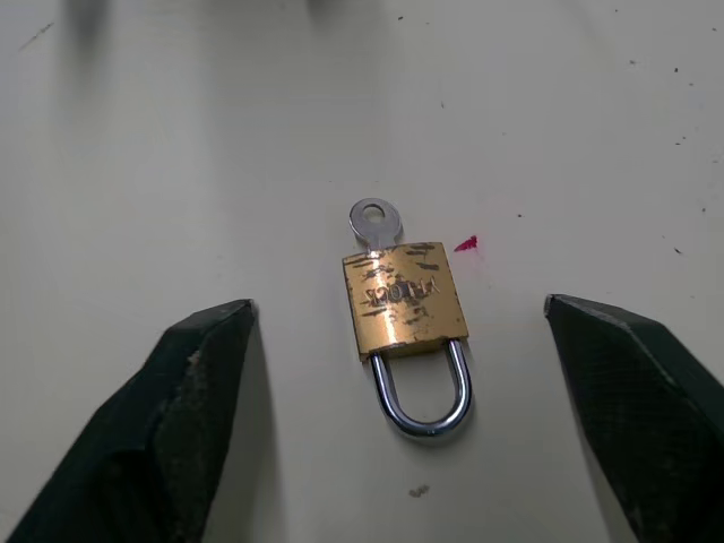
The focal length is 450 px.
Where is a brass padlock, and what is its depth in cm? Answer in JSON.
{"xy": [401, 287], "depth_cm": 9.8}
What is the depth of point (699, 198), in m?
0.123
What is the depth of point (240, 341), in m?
0.090
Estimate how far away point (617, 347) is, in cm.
7.5
